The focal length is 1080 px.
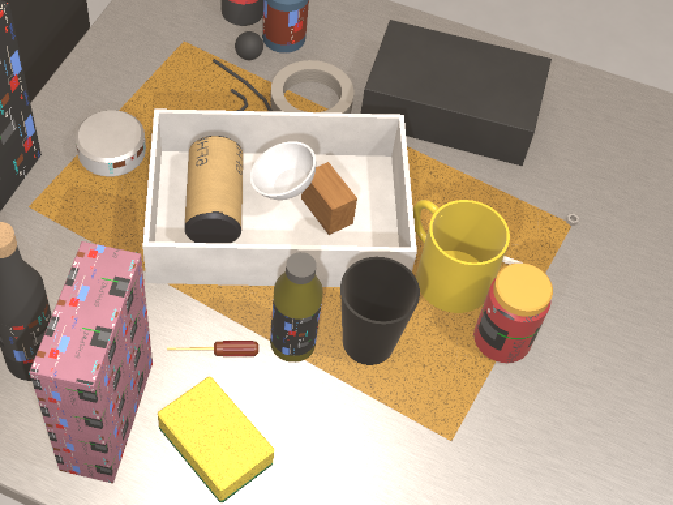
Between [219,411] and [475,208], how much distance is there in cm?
36.3

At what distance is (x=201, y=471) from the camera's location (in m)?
1.08

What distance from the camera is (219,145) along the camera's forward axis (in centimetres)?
126.5

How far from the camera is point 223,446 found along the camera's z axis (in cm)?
108.7

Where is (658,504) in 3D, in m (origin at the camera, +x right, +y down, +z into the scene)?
(0.325, 0.256, 1.136)

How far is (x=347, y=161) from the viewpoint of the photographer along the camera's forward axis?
1.35 m

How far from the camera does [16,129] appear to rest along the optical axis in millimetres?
1231

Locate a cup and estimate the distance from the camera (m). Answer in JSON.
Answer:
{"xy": [376, 300], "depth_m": 1.196}

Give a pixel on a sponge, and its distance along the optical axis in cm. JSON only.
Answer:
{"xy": [215, 439], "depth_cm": 109.1}

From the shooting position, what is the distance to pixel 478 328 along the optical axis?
1.20 m

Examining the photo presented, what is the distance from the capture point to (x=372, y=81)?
134.6cm

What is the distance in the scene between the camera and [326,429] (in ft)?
3.77

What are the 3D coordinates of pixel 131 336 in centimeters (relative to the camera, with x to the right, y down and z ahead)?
(-19.7, 8.0, 102.7)

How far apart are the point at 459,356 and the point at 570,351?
125mm

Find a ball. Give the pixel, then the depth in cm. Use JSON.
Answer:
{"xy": [249, 46], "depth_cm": 141.1}
